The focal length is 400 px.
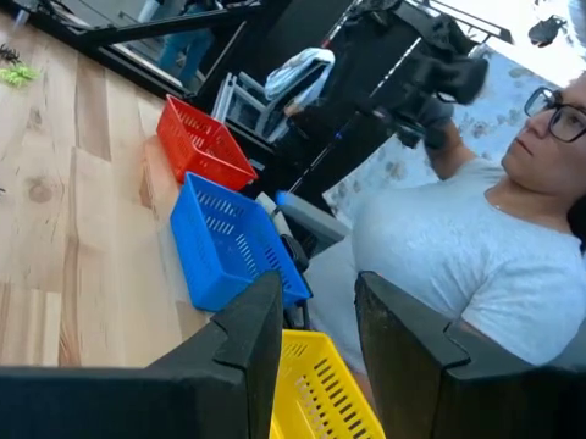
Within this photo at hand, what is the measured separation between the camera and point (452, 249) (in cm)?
48.1

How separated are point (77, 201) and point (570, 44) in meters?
2.560

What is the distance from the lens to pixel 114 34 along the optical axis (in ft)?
2.139

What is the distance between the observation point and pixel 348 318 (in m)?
0.499

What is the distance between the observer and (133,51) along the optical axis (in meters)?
0.733

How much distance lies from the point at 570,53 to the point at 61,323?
102.01 inches

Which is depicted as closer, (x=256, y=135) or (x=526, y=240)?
(x=526, y=240)

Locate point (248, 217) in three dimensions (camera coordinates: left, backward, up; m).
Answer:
(0.055, -0.484, 0.002)

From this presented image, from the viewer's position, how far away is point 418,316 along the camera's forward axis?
3.00 inches

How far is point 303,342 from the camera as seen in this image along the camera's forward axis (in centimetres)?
34.1

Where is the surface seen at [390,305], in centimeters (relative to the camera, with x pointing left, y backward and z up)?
(-2.0, -8.1, -1.8)

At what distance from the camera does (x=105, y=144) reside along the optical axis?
471 millimetres

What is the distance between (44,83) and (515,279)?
60.1cm

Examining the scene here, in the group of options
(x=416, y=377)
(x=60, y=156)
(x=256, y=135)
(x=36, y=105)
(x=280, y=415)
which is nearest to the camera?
(x=416, y=377)

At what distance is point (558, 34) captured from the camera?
209.9cm

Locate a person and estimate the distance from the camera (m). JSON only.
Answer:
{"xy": [480, 244], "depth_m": 0.473}

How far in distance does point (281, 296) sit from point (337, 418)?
0.278 m

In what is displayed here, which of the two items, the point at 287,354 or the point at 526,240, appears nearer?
the point at 287,354
